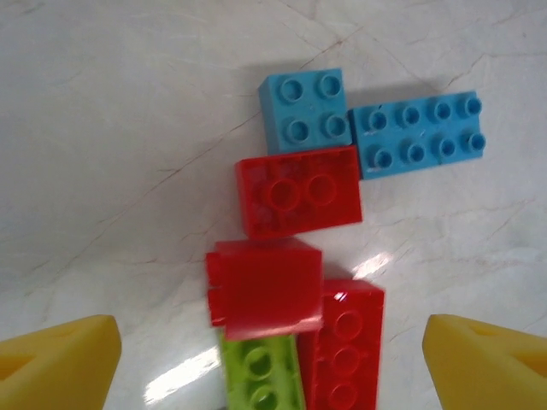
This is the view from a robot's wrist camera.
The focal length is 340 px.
Operator: How much distance separates the camera from the red legos at x=297, y=192? In millimeters, please.
Robot: approximately 133 mm
Operator: Given the spot at pixel x=240, y=36 and the spot at pixel x=504, y=372, return the one closer to the camera.
Robot: the spot at pixel x=504, y=372
Operator: Relative to the camera, is the spot at pixel x=124, y=324 farther off than the spot at pixel x=410, y=387?
Robot: nope
Operator: Give the depth of the spot at pixel x=138, y=177 relative to the camera. In millimeters, please.
Robot: approximately 140 mm
Operator: Camera-to-spot at pixel x=208, y=96 range? In millimeters, please.
Robot: approximately 144 mm
Operator: Guess how far the spot at pixel x=513, y=159 is from the lens. In millimeters, please.
Robot: approximately 184 mm
